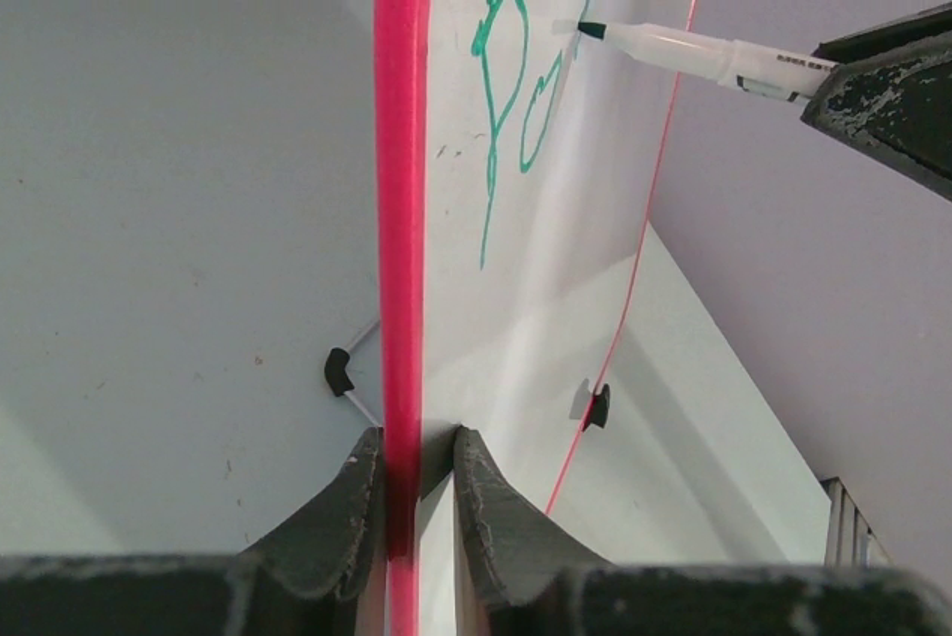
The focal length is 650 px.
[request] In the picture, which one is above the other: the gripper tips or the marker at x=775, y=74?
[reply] The marker at x=775, y=74 appears above the gripper tips in the picture.
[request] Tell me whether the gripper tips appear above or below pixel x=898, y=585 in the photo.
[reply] The gripper tips appear above pixel x=898, y=585 in the photo.
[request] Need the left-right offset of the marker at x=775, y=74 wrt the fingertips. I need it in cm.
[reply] Lining my fingers up with the marker at x=775, y=74 takes a sideways move of 8.4 centimeters to the right.
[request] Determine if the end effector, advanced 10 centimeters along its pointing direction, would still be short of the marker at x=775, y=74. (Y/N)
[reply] N
